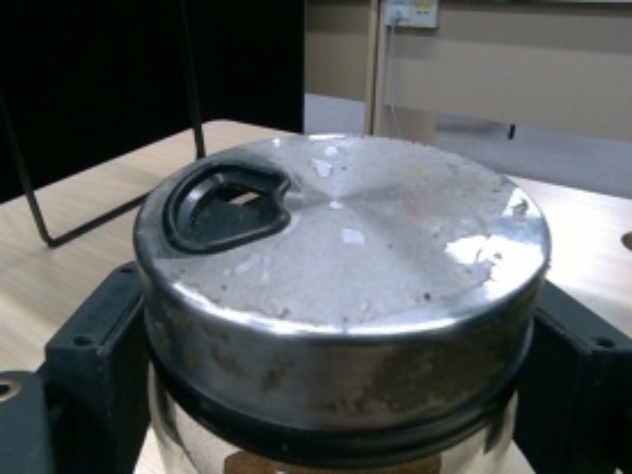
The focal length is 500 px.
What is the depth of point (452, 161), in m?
0.083
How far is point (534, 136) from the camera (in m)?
2.346
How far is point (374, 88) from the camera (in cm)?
175.3
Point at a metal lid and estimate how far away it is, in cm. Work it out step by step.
Pixel: (340, 289)
Edges: (145, 285), (539, 285)
Apparent size = 539 - 145 = 394 px
Real size ≈ 4.8 cm
Depth = focal length × real size / apparent size = 500 × 4.8 / 394 = 6.1 cm
